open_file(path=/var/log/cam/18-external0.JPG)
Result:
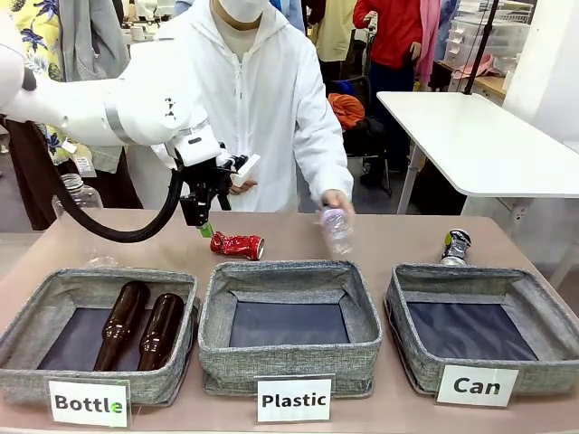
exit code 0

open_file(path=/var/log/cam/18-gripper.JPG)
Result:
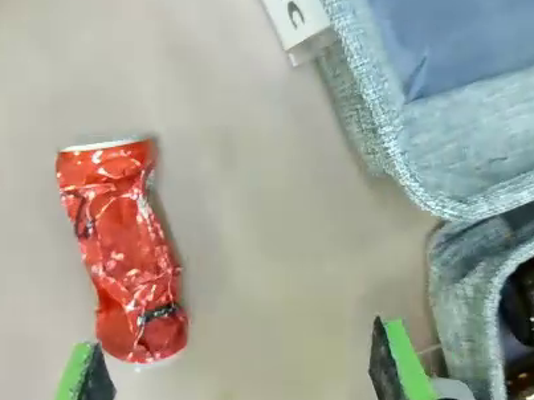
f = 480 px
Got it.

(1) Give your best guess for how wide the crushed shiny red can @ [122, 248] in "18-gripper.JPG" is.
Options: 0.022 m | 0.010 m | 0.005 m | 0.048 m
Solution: 0.048 m
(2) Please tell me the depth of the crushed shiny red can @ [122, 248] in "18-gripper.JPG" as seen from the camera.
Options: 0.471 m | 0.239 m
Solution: 0.239 m
